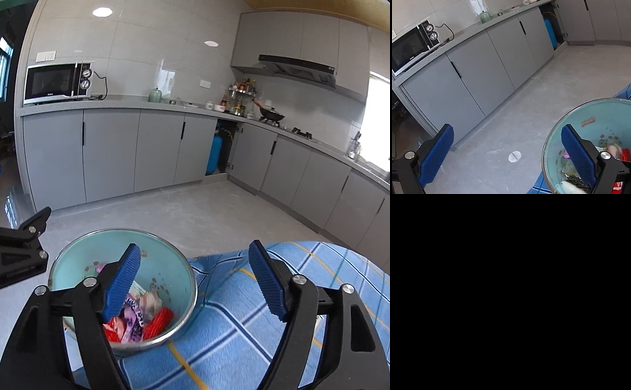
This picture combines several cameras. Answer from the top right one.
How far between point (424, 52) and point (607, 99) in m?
1.12

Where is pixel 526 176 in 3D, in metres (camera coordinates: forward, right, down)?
(0.760, 0.090, 0.472)

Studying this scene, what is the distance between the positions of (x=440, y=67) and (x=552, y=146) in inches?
36.51

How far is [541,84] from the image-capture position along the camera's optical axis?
1463 millimetres

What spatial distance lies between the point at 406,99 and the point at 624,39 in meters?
2.58

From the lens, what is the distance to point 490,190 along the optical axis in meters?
0.75

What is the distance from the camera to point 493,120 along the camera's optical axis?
4.293 feet

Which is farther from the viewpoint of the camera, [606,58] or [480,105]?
[606,58]

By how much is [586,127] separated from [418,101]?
0.99m

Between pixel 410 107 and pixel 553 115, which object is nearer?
pixel 553 115

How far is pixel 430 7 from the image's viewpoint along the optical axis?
116.1 centimetres

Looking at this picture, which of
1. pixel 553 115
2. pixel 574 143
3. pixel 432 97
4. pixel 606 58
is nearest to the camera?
pixel 574 143

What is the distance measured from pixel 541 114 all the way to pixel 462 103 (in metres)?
0.63

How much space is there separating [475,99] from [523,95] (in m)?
0.50

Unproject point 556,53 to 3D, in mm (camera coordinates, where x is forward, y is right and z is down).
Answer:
(1815, 616, -582)

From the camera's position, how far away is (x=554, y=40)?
5.967ft

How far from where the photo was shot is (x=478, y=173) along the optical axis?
888 millimetres

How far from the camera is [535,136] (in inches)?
38.73

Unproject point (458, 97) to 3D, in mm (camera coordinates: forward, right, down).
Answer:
(1060, -402, 4)

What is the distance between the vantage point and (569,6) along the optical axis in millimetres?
1515

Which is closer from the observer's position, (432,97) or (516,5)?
(432,97)

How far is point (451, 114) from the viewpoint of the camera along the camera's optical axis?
3.438ft

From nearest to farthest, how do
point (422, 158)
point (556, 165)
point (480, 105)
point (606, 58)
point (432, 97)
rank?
point (422, 158) < point (556, 165) < point (432, 97) < point (480, 105) < point (606, 58)
